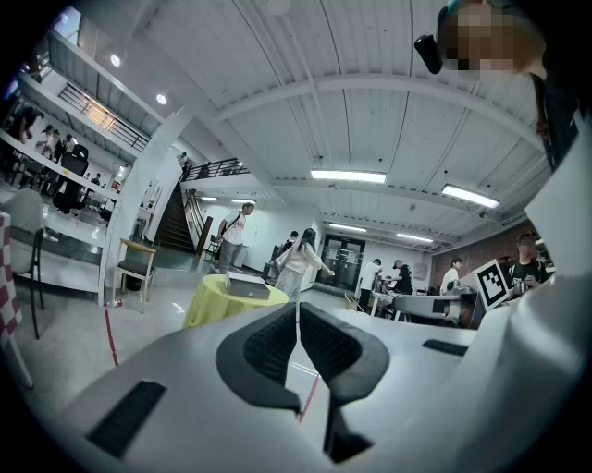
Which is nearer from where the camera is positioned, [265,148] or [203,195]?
[265,148]

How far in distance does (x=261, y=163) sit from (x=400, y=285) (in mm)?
4061

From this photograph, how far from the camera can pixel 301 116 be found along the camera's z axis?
5.247 ft

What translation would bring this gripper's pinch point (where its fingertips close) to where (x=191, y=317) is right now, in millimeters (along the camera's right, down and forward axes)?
(-661, 457, 577)

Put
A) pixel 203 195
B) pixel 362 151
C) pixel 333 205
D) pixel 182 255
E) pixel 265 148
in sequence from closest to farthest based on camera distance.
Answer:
pixel 362 151
pixel 265 148
pixel 182 255
pixel 333 205
pixel 203 195

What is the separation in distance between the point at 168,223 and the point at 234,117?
11.888 ft

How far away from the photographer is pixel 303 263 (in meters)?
2.018

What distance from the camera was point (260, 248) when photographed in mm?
4486

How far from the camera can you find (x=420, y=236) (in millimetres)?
3629

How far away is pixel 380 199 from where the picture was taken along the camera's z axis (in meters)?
2.971

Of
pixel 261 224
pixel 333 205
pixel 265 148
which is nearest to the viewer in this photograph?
pixel 265 148

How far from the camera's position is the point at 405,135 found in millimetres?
1319

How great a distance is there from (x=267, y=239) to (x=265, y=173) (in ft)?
6.929

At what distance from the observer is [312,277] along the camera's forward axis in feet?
18.333

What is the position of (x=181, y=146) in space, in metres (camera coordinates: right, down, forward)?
(-5.592, -4.440, 4.998)

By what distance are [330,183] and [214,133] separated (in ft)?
7.995

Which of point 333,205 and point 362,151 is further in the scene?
point 333,205

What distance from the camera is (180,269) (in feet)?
6.294

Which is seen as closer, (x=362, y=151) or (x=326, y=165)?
(x=362, y=151)

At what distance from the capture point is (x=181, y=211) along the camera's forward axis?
14.111 ft

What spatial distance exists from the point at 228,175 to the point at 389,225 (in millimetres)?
5578

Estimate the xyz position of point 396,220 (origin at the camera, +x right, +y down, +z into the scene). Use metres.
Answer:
(3.027, -0.490, 3.667)

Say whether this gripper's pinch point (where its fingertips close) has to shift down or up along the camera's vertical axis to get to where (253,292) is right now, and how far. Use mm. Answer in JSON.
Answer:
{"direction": "down", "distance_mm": 259}

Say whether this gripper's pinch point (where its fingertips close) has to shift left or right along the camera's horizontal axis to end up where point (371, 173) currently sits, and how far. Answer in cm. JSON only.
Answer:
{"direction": "right", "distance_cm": 108.9}

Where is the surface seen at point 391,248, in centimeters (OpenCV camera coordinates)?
(404.5, 52.6, 521.0)

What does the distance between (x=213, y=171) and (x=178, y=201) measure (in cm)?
191.4

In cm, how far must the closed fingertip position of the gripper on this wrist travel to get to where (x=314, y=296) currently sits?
495.0
